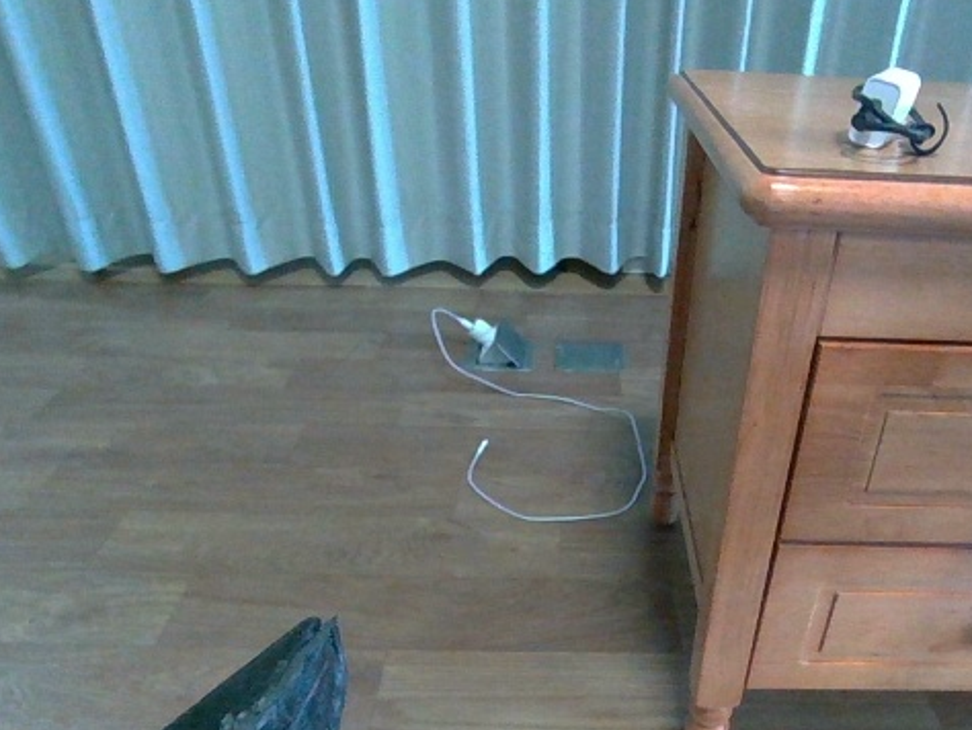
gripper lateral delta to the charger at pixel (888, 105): Right: 15.9 centimetres
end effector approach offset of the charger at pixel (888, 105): 41.9 centimetres
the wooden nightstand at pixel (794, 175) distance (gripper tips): 37.4 centimetres
